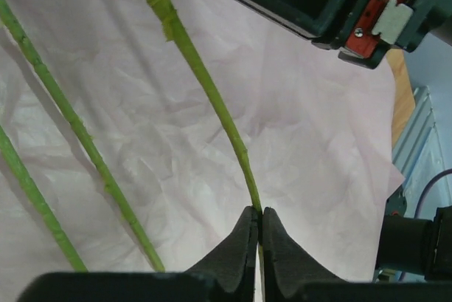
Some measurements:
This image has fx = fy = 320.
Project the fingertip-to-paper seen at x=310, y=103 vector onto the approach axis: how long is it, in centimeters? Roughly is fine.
about 14cm
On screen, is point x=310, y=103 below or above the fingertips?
above
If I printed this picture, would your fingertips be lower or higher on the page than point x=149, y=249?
higher
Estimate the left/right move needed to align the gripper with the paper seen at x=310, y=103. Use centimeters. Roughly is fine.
4cm to the right
